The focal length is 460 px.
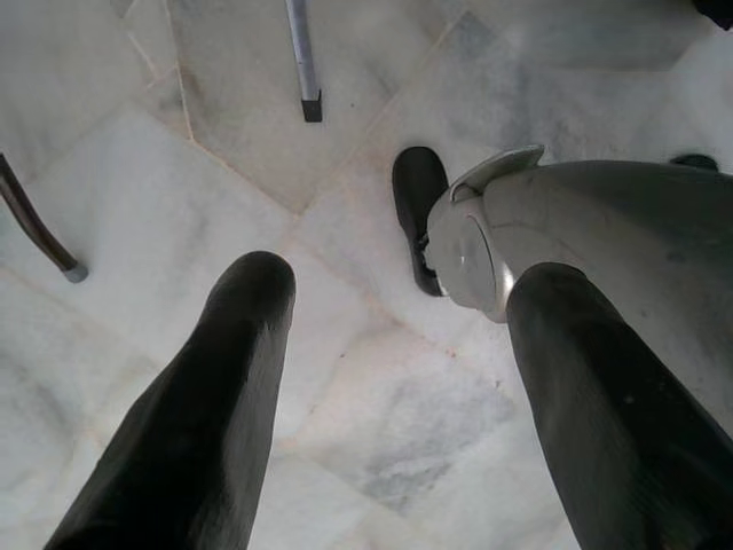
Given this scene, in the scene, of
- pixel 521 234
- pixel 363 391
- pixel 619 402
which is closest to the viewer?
pixel 619 402

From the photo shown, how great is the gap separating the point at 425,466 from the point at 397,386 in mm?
132

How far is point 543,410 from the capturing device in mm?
86

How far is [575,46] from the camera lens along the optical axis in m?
0.552

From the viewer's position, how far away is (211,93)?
562 millimetres

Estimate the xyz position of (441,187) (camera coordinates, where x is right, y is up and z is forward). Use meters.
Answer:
(0.092, 0.110, 0.572)

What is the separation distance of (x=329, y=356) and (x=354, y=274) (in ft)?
0.386

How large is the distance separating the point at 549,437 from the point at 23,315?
2.382ft

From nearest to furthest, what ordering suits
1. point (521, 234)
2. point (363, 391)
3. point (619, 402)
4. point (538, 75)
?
1. point (619, 402)
2. point (521, 234)
3. point (538, 75)
4. point (363, 391)

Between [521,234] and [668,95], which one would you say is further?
[668,95]

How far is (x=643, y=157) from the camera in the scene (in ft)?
1.895

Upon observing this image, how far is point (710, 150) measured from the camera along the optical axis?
0.575 m

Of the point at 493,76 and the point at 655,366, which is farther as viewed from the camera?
the point at 493,76

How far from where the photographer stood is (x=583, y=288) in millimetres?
88

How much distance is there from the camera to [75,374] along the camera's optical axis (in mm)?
633

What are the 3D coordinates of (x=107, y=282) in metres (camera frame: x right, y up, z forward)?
(-0.344, -0.008, 0.607)

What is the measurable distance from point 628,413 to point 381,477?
0.656 meters

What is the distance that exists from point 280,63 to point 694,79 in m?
0.504

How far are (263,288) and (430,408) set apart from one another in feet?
1.926

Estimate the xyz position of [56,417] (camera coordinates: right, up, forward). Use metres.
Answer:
(-0.439, -0.200, 0.648)

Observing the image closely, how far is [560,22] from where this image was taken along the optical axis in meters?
0.548

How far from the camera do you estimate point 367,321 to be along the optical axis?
2.007 ft

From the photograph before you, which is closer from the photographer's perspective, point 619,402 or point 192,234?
point 619,402
